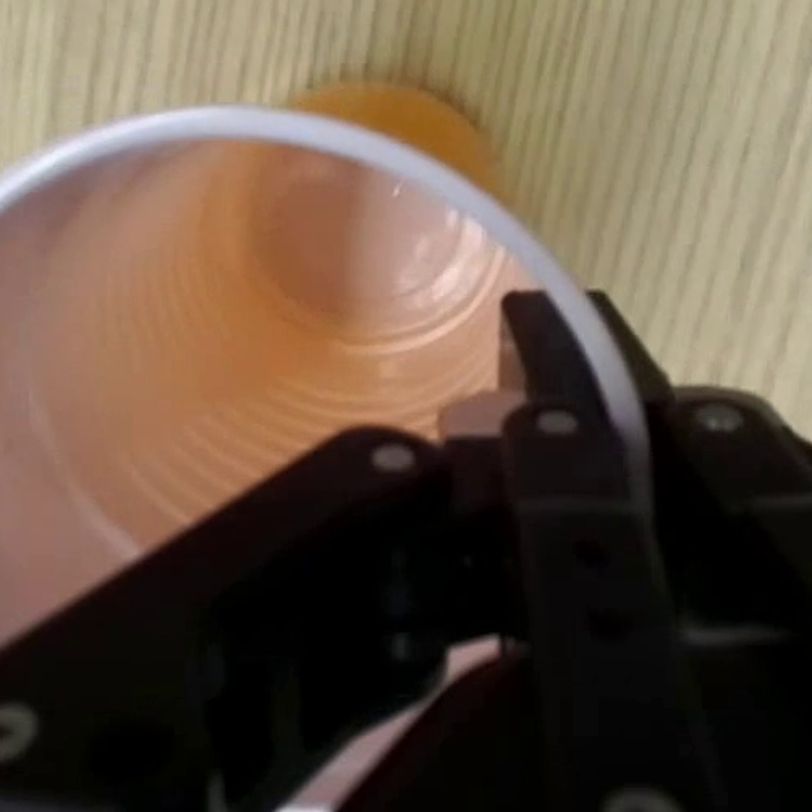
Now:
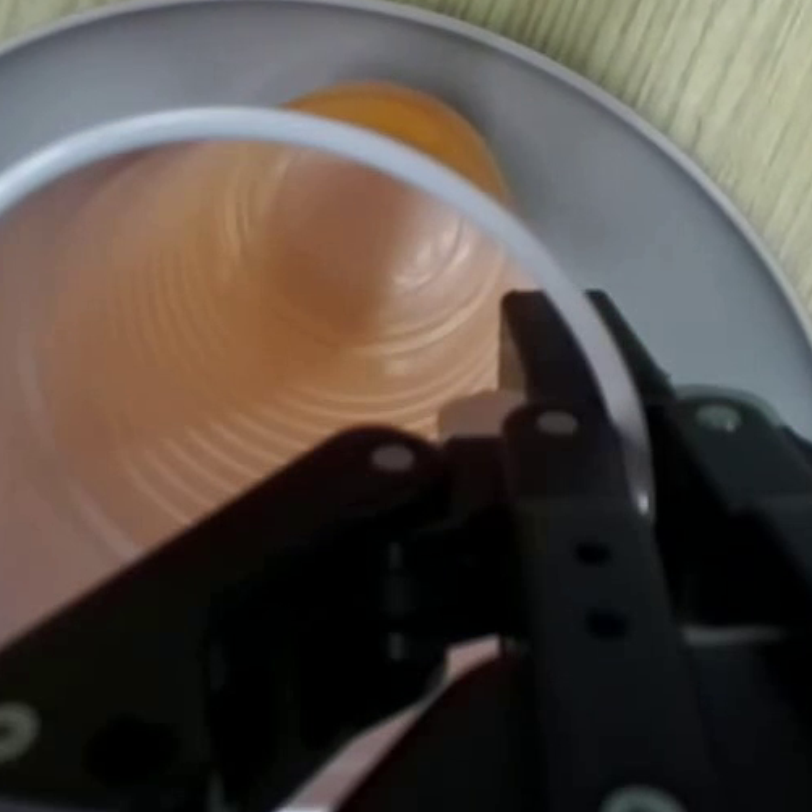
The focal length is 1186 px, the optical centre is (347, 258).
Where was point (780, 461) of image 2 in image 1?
on the gripper
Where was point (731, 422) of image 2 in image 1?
on the gripper
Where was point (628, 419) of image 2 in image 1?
on the gripper
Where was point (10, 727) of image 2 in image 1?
on the gripper
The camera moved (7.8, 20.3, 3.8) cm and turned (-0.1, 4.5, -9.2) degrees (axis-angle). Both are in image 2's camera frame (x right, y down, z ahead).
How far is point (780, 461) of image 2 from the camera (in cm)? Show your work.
In image 1: it moves with the camera, so can't triangulate
Depth ≈ 12.0 cm
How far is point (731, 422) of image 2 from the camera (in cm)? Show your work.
In image 1: it moves with the camera, so can't triangulate
Depth ≈ 12.7 cm
